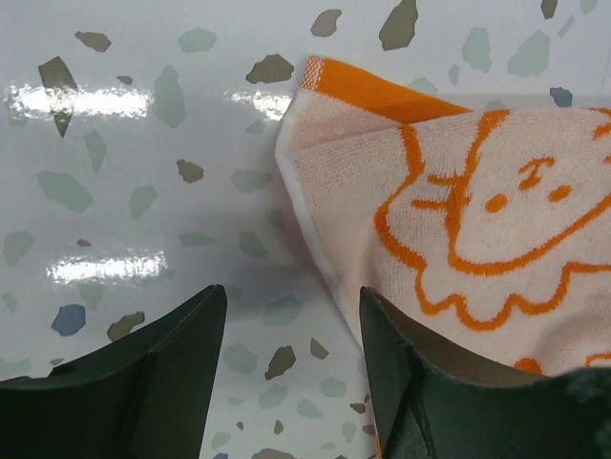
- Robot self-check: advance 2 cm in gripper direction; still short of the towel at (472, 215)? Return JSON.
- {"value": true}
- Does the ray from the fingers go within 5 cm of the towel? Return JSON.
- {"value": false}
